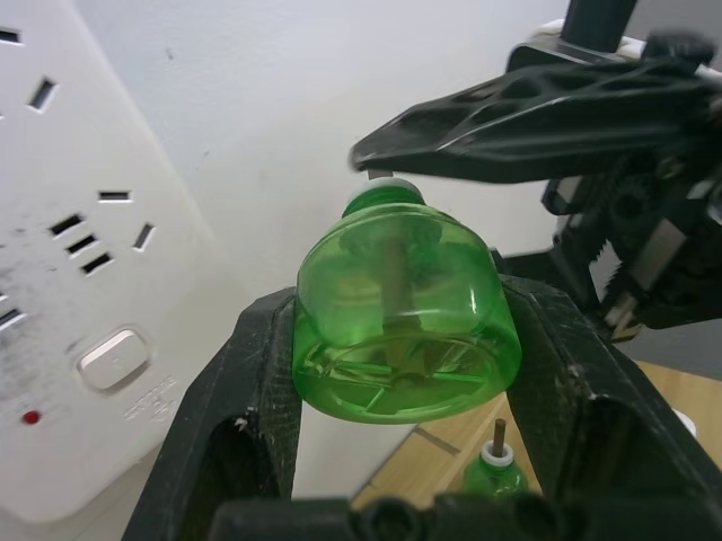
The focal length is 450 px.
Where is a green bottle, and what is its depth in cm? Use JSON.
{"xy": [399, 339], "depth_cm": 7.4}
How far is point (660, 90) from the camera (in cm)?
9.3
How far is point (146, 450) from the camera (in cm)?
14.0
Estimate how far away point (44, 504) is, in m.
0.12
